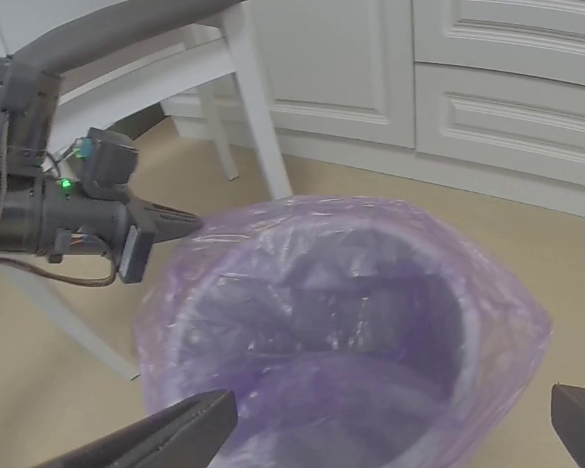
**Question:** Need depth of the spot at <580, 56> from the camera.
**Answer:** 32.8 cm

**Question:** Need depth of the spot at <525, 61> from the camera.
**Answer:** 38.8 cm

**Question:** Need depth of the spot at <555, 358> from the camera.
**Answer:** 36.3 cm

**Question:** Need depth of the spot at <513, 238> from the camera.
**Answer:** 52.2 cm

